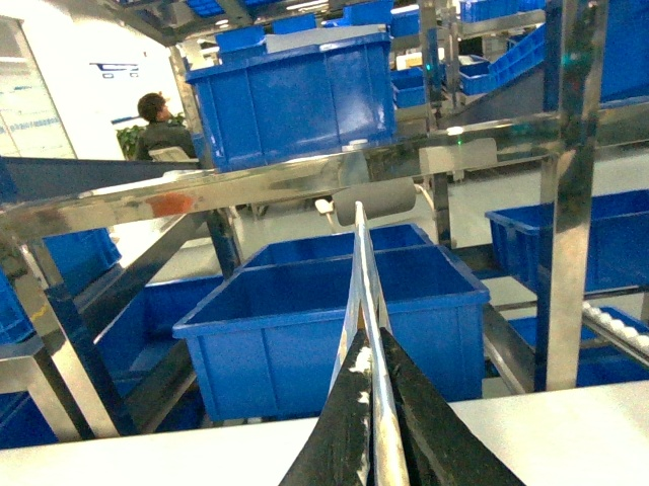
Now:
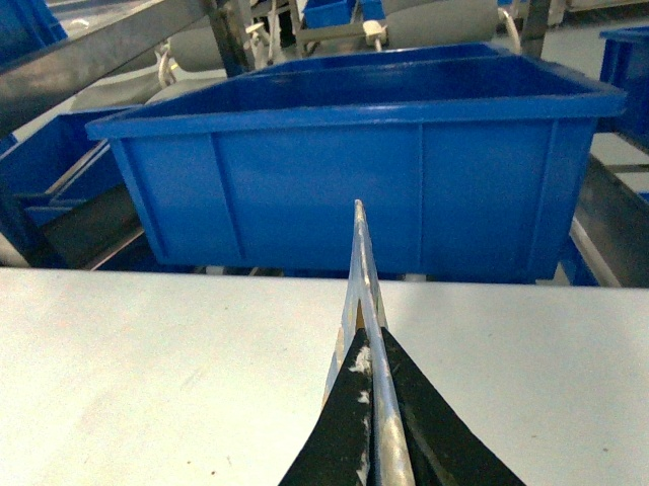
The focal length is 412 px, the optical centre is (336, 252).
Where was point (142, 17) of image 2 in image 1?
[170, 234]
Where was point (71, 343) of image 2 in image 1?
[177, 483]
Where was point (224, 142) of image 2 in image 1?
[267, 332]
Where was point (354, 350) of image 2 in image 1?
on the gripper
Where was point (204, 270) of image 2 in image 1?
[246, 421]
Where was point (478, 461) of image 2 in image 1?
on the gripper
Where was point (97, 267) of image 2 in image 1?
[153, 430]
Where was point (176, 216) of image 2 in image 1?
[229, 382]
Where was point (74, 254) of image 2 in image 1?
[136, 421]
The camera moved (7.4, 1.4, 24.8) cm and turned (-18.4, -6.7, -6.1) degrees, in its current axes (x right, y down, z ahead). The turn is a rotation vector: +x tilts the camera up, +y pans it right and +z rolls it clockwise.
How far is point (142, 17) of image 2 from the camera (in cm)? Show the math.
Match in image 1: (170, 234)
Lens distortion: small
Without the rotation = (170, 234) rotated by (18.4, 6.7, 6.1) degrees = (224, 82)
Shift in x = 224 - 142 = 82 px
Pixels from centre = 224 - 336 = -112 px
Depth = (focal length · move right - pixels from centre · move ahead) / shift = (412 · 7.4 - (-112) · 24.8) / 82 = (3048.8 - (-2777.6)) / 82 = 5826.4 / 82 = 71.1 cm
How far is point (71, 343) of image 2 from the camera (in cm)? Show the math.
Match in image 1: (177, 483)
Lens distortion: small
Without the rotation = (177, 483) rotated by (18.4, 6.7, 6.1) degrees = (230, 314)
Shift in x = 230 - 71 = 159 px
Pixels from centre = 230 - 336 = -106 px
Depth = (focal length · move right - pixels from centre · move ahead) / shift = (412 · 7.4 - (-106) · 24.8) / 159 = (3048.8 - (-2628.8)) / 159 = 5677.6 / 159 = 35.7 cm
